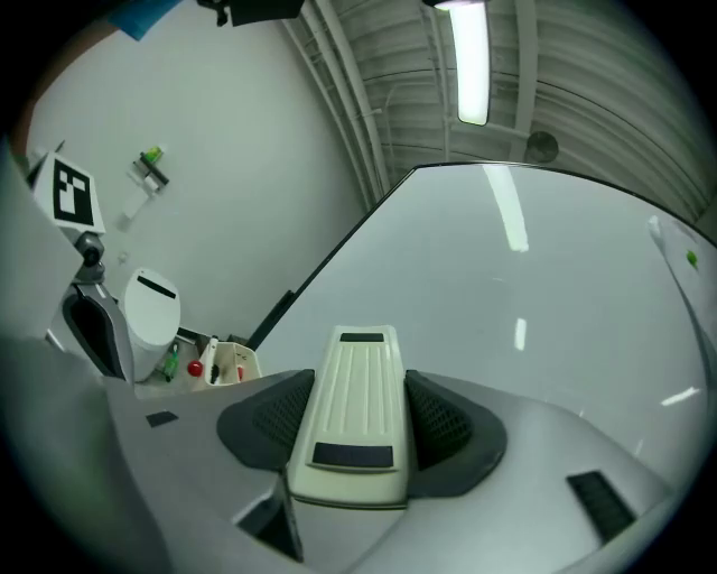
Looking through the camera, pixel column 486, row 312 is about 17.7 cm away.
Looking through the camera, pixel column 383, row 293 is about 27.2 cm away.
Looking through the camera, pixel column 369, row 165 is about 163.3 cm away.
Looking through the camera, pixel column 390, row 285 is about 27.5 cm away.
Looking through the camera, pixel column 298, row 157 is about 134.5 cm away.
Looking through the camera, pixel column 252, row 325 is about 184.9 cm away.
